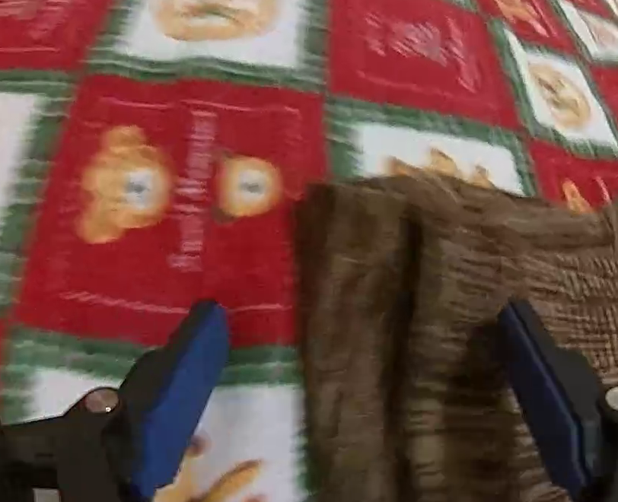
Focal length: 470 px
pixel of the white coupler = white coupler not found
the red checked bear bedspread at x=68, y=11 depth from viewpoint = 164 millimetres
